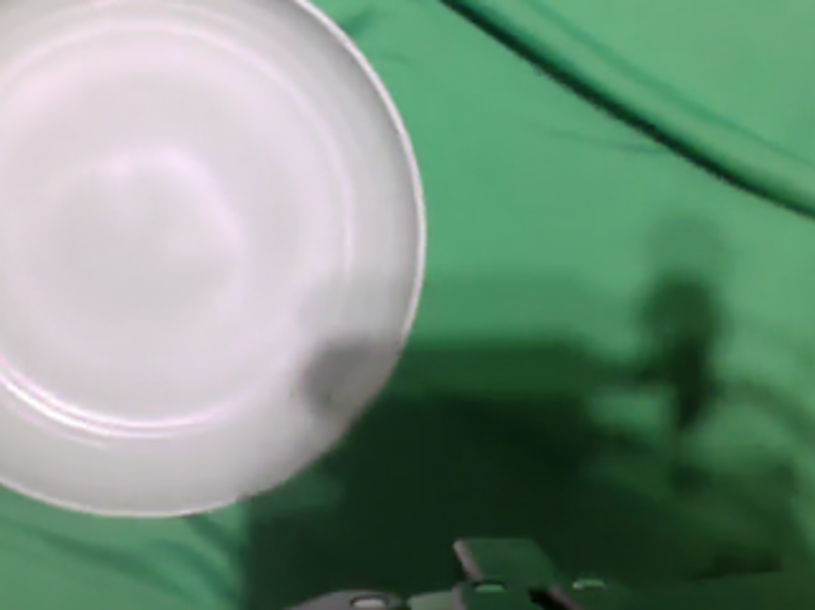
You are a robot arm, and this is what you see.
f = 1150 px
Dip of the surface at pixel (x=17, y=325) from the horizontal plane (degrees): 6
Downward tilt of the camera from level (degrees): 81
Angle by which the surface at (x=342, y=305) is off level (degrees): 17
